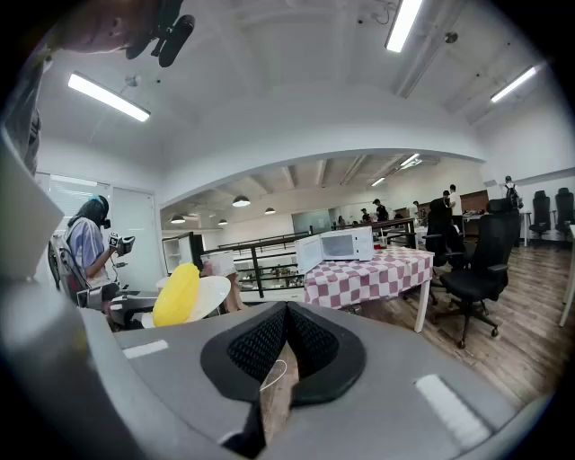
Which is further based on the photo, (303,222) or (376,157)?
(303,222)

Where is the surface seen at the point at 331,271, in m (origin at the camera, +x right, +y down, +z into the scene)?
(0.296, 0.275, 0.906)

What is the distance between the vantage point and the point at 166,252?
1353mm

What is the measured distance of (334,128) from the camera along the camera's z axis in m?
1.788

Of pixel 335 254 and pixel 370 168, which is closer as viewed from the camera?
pixel 335 254

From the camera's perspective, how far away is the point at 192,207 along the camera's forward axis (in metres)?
5.133

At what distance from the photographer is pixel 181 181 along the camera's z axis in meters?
2.146

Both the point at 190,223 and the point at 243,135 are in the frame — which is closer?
the point at 243,135

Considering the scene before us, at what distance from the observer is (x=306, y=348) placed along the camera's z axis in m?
0.077

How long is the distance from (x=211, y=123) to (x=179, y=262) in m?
2.564

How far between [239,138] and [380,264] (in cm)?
260.4

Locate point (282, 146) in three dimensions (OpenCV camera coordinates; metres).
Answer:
(-0.094, -1.323, 1.890)

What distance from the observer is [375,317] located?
118.1cm

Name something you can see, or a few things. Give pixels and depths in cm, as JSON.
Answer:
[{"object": "white microwave", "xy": [346, 244], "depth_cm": 107.7}]

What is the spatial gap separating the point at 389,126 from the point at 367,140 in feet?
2.102

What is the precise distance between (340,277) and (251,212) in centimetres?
585.8

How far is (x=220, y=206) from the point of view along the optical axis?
219.58 inches

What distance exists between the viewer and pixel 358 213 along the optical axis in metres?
5.765
